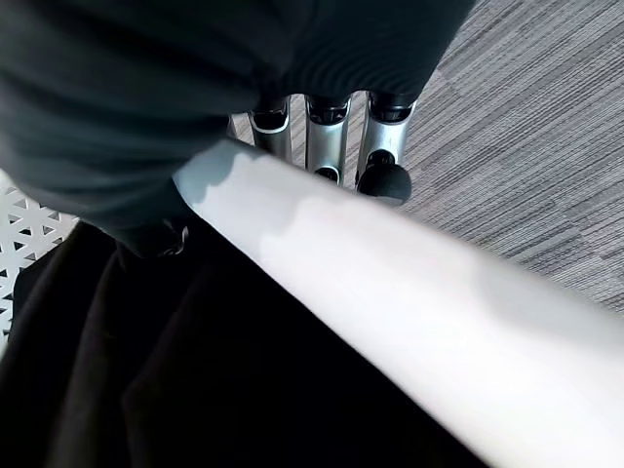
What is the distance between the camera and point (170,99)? 5.2 centimetres
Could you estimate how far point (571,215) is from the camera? 59.3 centimetres
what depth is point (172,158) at 6.5 centimetres
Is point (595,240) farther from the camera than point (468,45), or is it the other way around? point (468,45)
